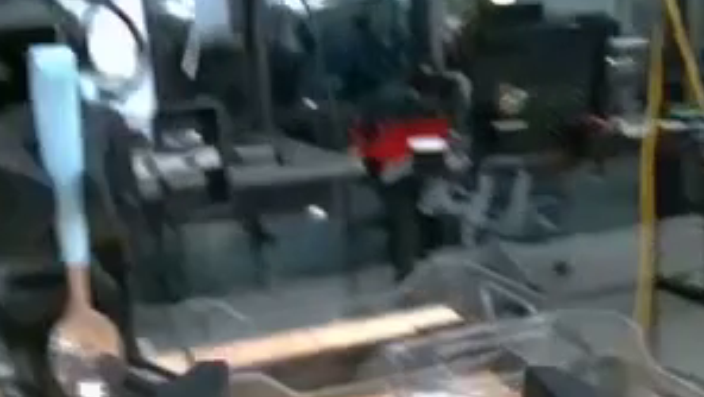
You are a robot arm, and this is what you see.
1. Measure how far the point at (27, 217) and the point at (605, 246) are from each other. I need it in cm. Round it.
~379cm
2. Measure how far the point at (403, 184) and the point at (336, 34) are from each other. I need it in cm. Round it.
~131cm
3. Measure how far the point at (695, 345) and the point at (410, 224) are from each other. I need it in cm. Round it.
~115cm
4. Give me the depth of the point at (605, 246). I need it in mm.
Depth: 3836mm.
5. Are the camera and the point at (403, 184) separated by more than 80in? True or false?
true
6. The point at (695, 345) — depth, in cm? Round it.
It's roughly 284cm from the lens.
